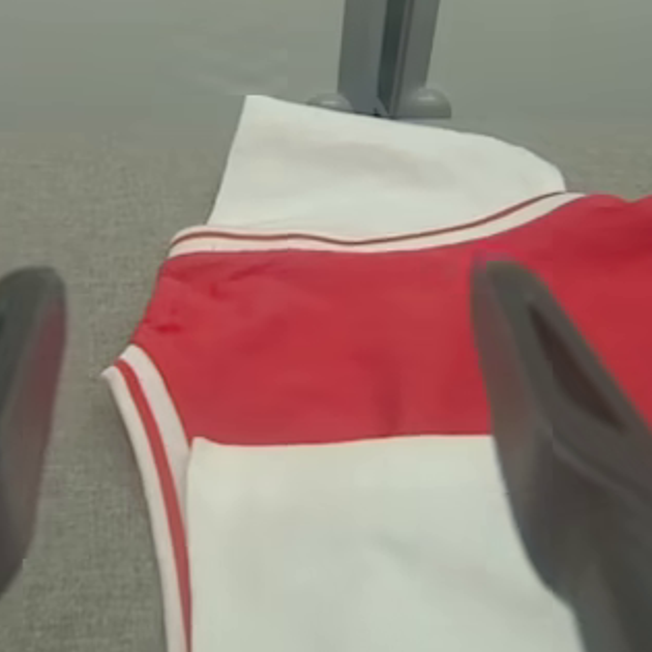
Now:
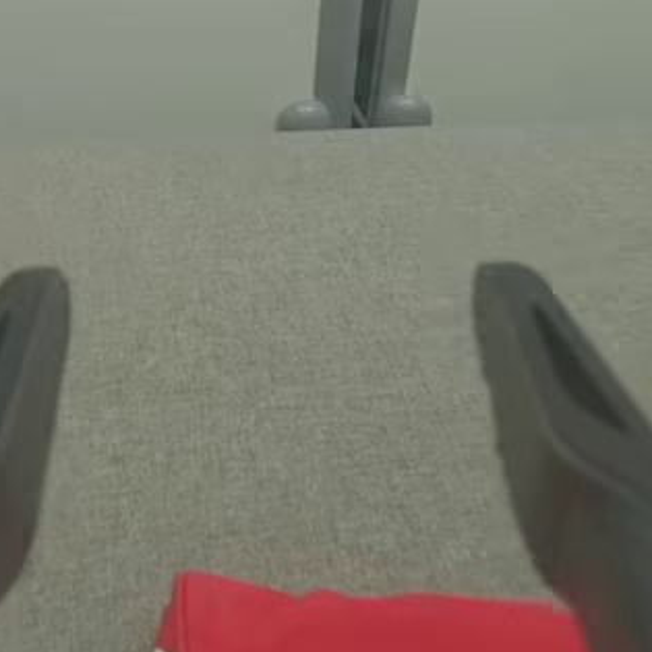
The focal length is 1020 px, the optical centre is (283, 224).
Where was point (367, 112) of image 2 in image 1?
[389, 106]
